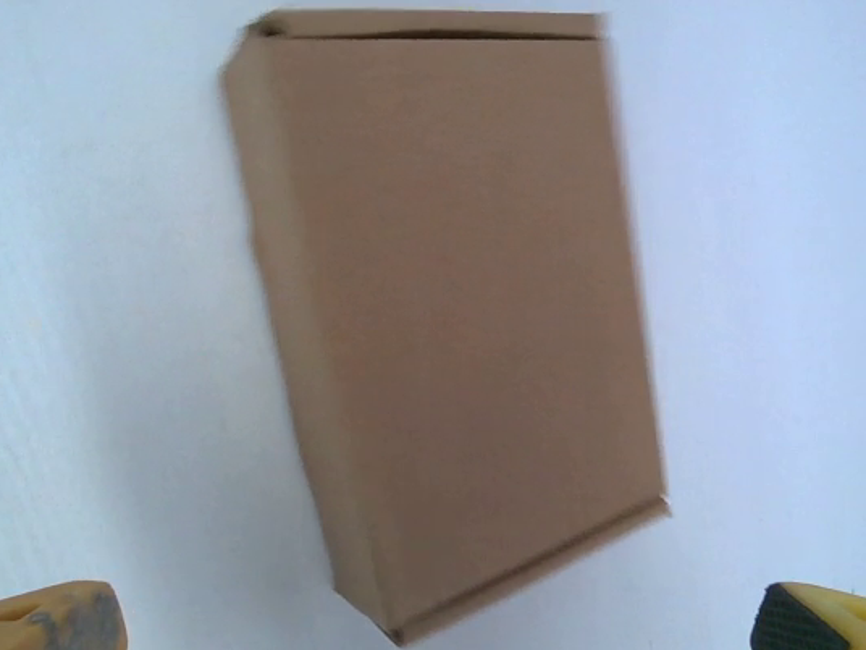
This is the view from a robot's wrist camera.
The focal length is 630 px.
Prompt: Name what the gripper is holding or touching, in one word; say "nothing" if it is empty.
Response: Nothing

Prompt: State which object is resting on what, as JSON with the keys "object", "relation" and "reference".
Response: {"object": "brown cardboard box", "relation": "on", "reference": "white surface"}

Prompt: how far left-right is the paper box seen at (x=454, y=309) relative to the hand
Response: 0.4cm right

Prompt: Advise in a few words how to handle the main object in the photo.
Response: Grip gently; avoid crushing it.

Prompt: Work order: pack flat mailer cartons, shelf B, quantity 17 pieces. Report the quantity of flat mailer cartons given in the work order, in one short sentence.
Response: The work order lists 17 pieces.

